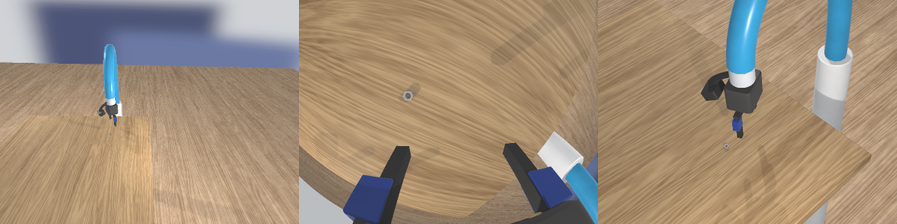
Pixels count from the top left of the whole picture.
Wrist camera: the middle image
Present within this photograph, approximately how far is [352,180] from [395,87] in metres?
0.226

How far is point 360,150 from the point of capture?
15.0cm

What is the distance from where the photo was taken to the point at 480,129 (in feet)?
0.469

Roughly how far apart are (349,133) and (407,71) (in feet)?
0.409

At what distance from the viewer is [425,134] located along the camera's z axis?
5.63 inches

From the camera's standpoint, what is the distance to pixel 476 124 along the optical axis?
0.141m

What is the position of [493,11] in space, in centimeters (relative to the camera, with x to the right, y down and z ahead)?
(4.6, -10.6, 9.6)

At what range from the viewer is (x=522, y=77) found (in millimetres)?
122

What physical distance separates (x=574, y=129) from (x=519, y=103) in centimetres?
213.9

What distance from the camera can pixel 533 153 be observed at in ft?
0.536

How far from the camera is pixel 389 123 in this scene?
0.448 feet

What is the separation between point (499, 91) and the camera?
0.128 meters

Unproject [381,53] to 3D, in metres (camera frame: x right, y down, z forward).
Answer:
(-0.068, -0.062, 0.109)

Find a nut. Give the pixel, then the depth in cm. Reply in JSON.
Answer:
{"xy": [405, 96], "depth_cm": 12.3}

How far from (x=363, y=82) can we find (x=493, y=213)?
2944mm

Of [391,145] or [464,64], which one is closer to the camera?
[464,64]

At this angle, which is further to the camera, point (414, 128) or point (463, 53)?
point (414, 128)
